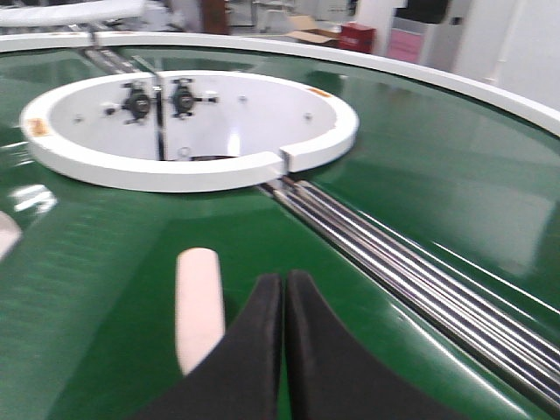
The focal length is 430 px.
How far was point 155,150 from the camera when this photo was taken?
1.129 metres

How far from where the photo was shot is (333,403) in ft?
0.198

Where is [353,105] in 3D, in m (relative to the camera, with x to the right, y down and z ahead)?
(0.185, -0.236, 1.125)

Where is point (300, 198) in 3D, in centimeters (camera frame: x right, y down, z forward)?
(2.9, 0.3, 66.7)

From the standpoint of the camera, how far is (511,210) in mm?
685

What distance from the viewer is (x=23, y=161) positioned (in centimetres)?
69.2

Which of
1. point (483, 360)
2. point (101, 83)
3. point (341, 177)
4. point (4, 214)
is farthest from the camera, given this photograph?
point (101, 83)

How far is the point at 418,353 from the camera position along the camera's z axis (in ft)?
1.363

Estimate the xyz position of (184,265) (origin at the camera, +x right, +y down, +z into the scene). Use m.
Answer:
(-0.094, 0.067, 0.419)

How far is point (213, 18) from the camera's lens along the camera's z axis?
1983mm

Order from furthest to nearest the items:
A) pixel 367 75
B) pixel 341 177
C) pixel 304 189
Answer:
1. pixel 367 75
2. pixel 341 177
3. pixel 304 189

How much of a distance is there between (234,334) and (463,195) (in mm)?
703

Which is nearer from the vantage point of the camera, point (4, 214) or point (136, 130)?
point (4, 214)

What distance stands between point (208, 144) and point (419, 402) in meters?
1.161

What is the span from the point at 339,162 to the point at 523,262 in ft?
1.133

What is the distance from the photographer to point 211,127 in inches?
45.84

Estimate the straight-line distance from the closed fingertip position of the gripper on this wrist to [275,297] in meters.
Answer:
0.019

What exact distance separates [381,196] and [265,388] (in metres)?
0.649

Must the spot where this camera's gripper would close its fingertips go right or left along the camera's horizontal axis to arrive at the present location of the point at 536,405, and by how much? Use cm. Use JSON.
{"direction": "right", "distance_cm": 22.0}

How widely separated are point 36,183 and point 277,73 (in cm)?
87.7

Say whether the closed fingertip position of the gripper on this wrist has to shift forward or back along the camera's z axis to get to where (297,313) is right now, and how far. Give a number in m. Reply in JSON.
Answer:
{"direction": "back", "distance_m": 0.027}

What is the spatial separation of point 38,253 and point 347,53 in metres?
1.314

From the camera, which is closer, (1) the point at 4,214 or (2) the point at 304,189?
(1) the point at 4,214

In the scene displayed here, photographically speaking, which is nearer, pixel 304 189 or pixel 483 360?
pixel 483 360

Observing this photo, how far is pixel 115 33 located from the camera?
150.1 centimetres

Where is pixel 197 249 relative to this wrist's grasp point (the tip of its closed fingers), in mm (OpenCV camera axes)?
(-85, 24, 315)

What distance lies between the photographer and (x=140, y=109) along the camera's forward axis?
3.378 ft
